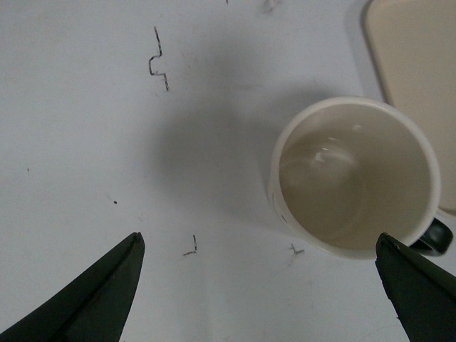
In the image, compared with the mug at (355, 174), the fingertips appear lower.
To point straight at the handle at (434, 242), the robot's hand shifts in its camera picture down.
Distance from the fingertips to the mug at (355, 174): 7.1 inches.
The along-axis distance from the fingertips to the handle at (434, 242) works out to 2.1 inches.
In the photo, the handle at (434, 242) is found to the right of the gripper.
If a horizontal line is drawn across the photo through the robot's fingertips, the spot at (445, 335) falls below it.
